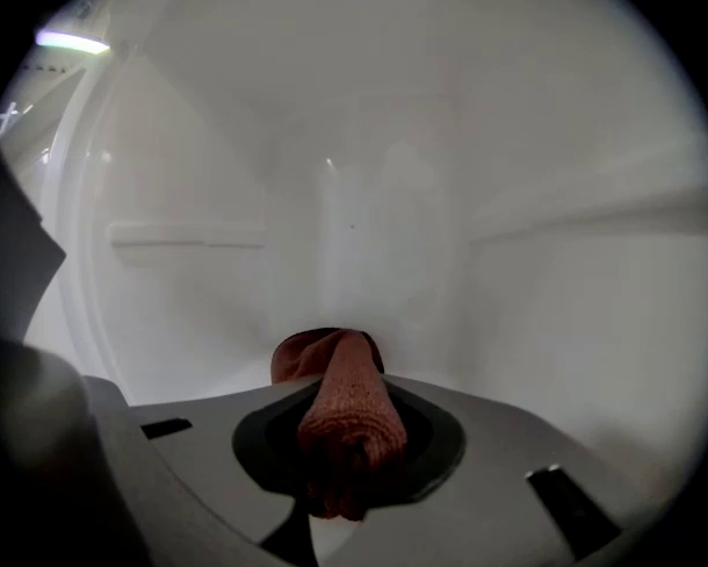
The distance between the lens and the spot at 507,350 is 114 millimetres.
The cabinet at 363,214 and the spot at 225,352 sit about 189 millimetres from each other.
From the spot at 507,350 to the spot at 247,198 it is 283 millimetres.
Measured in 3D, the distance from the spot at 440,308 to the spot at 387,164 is 134 millimetres.
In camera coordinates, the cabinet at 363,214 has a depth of 151 millimetres.
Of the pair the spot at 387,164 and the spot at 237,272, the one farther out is the spot at 237,272.
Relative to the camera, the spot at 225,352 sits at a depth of 145 millimetres.
